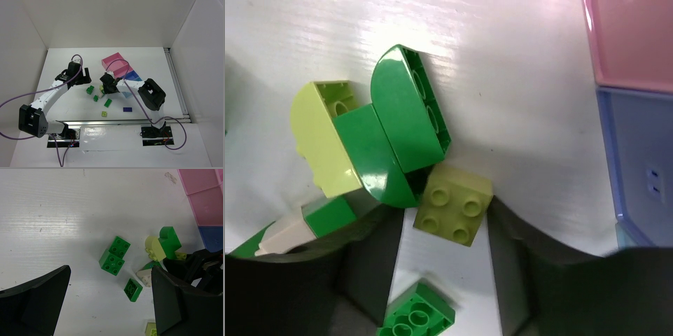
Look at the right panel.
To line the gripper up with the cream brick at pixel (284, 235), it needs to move 2.7 in to the left.
